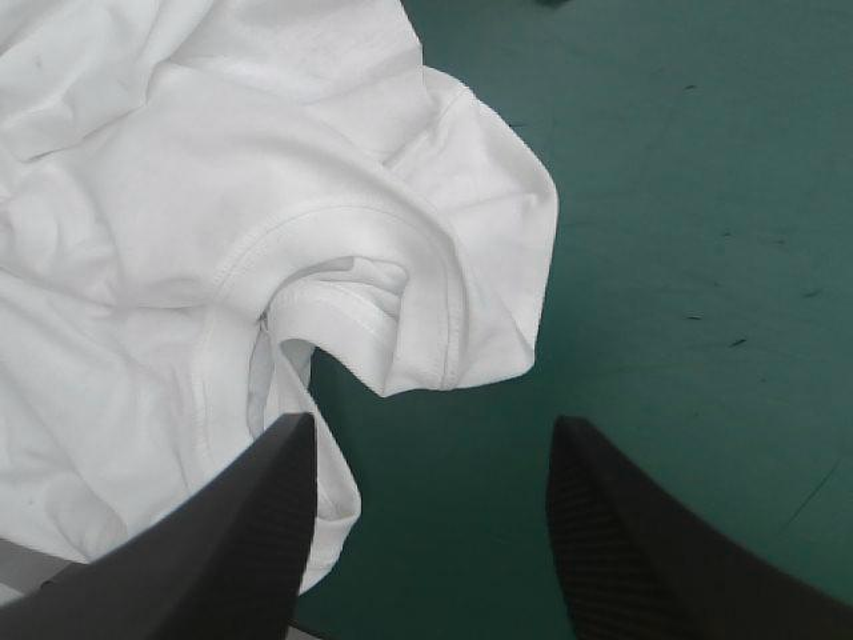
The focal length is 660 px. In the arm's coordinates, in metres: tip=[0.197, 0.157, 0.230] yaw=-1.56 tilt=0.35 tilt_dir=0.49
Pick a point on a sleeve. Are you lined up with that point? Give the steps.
Sleeve: pixel (460, 255)
Going straight down, the gripper lands at: (482, 361)
Gap right in the picture ≈ -0.010 m
Gap up in the picture ≈ 0.038 m
Picture right, in the arm's axes = (cos(yaw), sin(yaw)) = (cos(-1.56), sin(-1.56)) = (0.011, -1.000)
Picture up, in the arm's axes = (-sin(yaw), cos(yaw)) = (1.000, 0.011)
Move = gap right × picture right + gap up × picture up = -0.010 × (0.011, -1.000) + 0.038 × (1.000, 0.011) = (0.038, 0.010) m
New position = tip + move = (0.197, 0.157) + (0.038, 0.010) = (0.235, 0.167) m
Distance to move = √(0.038² + 0.010²) = 0.039 m
Lined up (within 0.02 m)? 0.039 ≥ 0.02, so no
